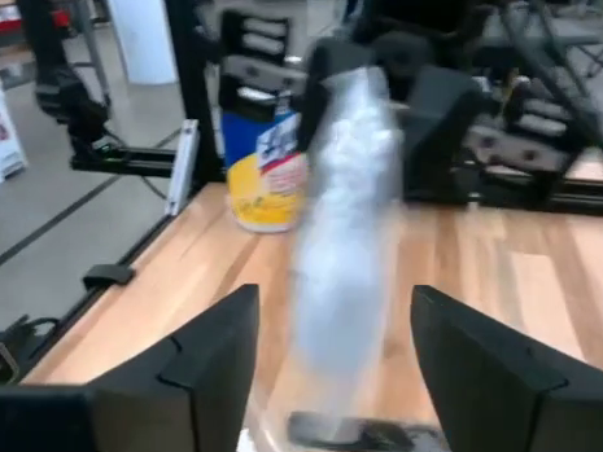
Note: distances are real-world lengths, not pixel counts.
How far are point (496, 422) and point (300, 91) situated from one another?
0.180m

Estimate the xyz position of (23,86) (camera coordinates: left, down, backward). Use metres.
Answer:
(2.691, -1.358, -4.019)

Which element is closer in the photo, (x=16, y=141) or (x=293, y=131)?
(x=293, y=131)

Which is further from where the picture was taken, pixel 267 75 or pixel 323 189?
pixel 267 75

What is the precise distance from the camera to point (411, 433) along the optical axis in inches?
12.77

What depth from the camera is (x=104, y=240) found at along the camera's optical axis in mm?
2045

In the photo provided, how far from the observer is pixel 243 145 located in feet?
1.637

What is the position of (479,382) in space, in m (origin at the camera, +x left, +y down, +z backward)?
(-0.031, 0.027, -0.072)

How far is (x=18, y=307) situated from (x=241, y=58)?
187.0 centimetres

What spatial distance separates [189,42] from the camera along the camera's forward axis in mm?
578

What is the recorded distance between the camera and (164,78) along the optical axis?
4075 mm

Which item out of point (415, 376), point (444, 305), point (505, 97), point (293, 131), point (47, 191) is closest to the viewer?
point (444, 305)

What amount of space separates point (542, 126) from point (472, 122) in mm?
37

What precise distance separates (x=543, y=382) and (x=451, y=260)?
46.2 centimetres

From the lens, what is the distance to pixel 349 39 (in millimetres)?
204

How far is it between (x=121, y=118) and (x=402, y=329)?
137.93 inches

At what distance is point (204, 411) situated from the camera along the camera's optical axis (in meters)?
0.063

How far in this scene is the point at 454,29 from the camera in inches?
8.06

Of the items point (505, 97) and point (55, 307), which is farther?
point (55, 307)

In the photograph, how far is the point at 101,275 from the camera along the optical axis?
48.9 centimetres

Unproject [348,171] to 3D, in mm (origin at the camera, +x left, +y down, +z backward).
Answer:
(-13, -15, -118)

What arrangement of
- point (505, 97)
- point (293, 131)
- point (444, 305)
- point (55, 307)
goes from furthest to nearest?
point (55, 307), point (293, 131), point (505, 97), point (444, 305)

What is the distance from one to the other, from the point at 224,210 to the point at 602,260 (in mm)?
482
